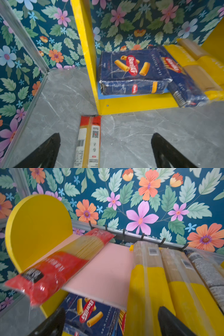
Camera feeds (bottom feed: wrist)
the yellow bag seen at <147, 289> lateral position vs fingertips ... right by 66 millimetres
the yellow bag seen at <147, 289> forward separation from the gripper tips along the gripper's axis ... 70 millimetres
